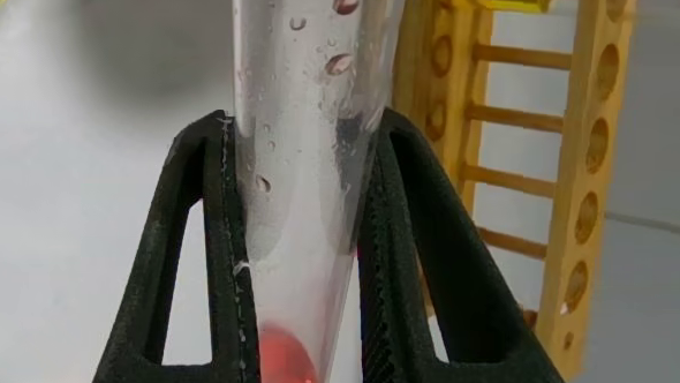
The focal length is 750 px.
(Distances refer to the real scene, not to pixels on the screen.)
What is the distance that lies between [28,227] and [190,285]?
2.94 inches

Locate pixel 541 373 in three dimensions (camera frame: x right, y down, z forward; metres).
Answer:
(0.023, 0.021, 0.093)

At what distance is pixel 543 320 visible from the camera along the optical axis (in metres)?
0.323

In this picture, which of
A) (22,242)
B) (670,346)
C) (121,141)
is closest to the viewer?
(22,242)

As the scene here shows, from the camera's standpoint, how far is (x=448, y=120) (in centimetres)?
36.4

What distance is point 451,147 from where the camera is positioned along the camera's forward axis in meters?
0.371

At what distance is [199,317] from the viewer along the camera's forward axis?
0.921ft

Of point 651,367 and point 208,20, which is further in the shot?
point 651,367

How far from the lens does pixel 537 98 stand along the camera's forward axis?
1.557 feet

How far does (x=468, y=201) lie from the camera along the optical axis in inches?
15.52

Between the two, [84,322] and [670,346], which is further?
[670,346]

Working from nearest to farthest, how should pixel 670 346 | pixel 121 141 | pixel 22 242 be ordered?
1. pixel 22 242
2. pixel 121 141
3. pixel 670 346

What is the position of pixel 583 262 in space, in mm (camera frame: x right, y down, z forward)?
(99, 29, 329)

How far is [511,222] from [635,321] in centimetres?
11.8

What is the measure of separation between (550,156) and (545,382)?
43.4 centimetres

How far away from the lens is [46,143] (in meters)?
0.210

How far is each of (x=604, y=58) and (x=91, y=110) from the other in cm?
20.1

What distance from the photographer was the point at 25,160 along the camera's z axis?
0.675 ft

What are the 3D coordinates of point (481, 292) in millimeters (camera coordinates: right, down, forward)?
(18, 13, 105)

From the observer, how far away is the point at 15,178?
0.204 metres

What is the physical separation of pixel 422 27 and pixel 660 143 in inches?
9.23

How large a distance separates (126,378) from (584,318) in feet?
0.934
